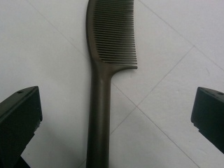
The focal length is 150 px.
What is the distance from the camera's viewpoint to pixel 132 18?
0.555 feet

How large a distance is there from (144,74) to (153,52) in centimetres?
2.6

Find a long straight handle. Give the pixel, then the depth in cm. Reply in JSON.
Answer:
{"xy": [98, 115], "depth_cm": 13.4}

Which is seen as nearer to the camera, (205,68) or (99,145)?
(99,145)

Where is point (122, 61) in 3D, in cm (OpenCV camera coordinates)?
(1.0, -2.3, 15.2)

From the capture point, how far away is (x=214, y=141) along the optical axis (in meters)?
0.081

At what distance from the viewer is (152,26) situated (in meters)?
0.171

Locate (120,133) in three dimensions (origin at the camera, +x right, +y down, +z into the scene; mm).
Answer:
(8, 47, 145)

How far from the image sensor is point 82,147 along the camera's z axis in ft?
0.459

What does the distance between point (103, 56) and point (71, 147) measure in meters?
0.091

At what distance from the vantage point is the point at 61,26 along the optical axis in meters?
0.162

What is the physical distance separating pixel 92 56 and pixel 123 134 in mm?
80

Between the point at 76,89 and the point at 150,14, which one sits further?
the point at 150,14

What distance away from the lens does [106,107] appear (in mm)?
137

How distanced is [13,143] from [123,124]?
0.100 meters

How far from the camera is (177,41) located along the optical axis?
16.9cm

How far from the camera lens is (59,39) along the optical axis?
0.521 ft

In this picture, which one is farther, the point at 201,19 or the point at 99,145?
the point at 201,19
